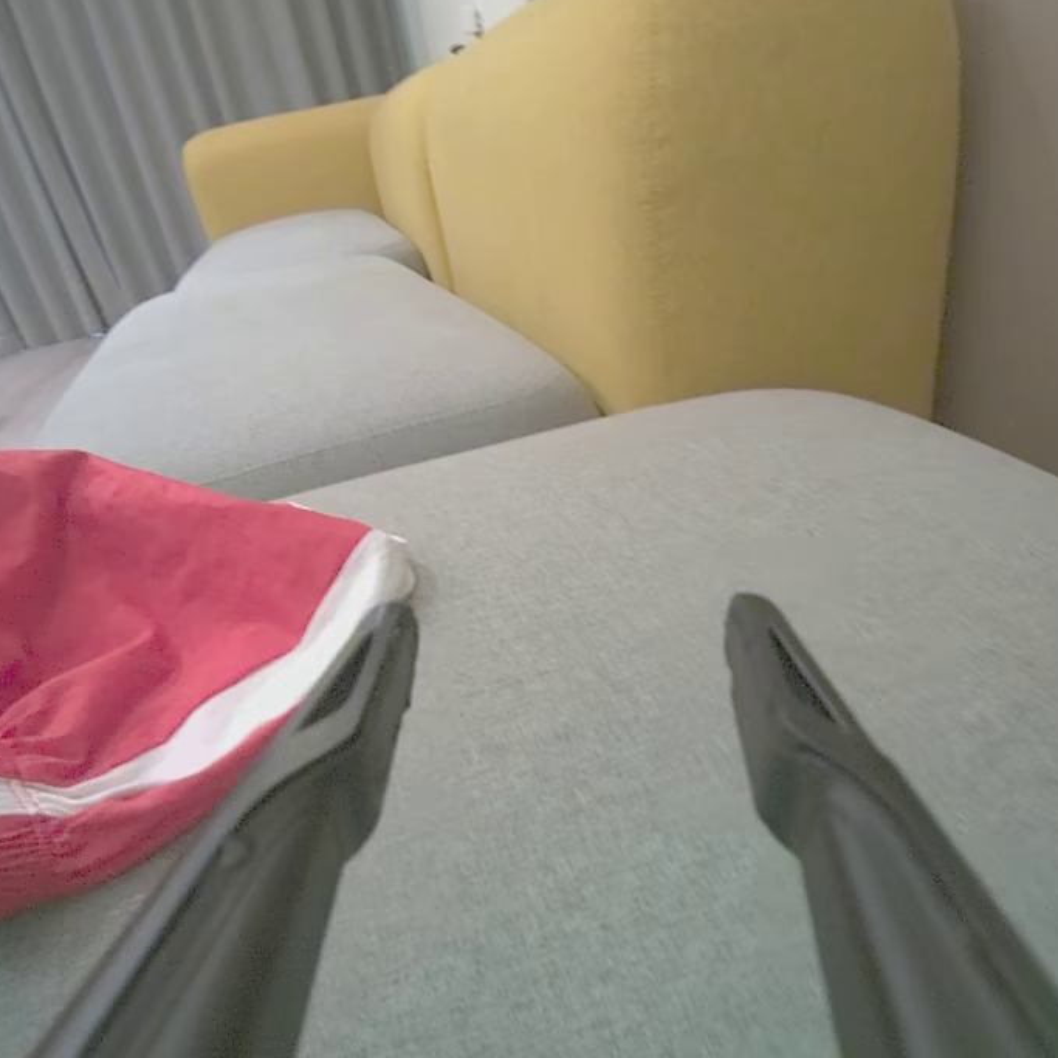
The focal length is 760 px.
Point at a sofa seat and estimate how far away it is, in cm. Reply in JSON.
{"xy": [293, 378], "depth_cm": 73.9}
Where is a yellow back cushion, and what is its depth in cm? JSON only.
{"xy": [693, 146], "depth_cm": 58.3}
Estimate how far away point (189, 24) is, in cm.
298.4
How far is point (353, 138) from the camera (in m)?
2.538
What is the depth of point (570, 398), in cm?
74.5
